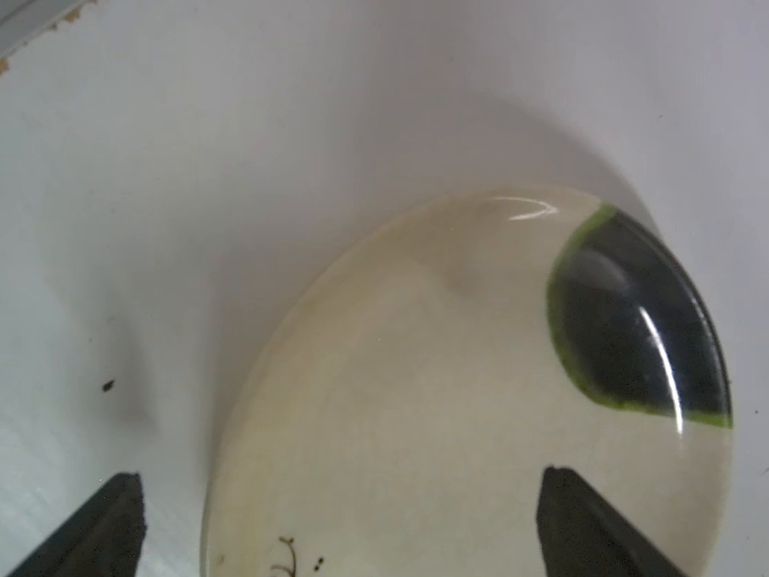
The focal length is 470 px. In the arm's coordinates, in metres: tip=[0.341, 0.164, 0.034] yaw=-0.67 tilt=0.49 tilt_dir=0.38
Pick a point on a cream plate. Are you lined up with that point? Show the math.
Cream plate: pixel (409, 384)
Going straight down, the gripper lands at: (315, 440)
Error right in the image: about 0.027 m
Error up in the image: about 0.011 m
Image right, in the arm's axes = (cos(yaw), sin(yaw)) = (cos(-0.67), sin(-0.67)) = (0.784, -0.621)
Image up, in the arm's axes = (-sin(yaw), cos(yaw)) = (0.621, 0.784)
Move = error right * image right + error up * image up = 0.027 * (0.784, -0.621) + 0.011 * (0.621, 0.784) = (0.028, -0.008) m
New position = tip + move = (0.341, 0.164) + (0.028, -0.008) = (0.369, 0.156) m
Distance to move = sqrt(0.028^2 + (-0.008)^2) = 0.029 m
Lined up (within 0.02 m)? 0.029 >= 0.02, so no
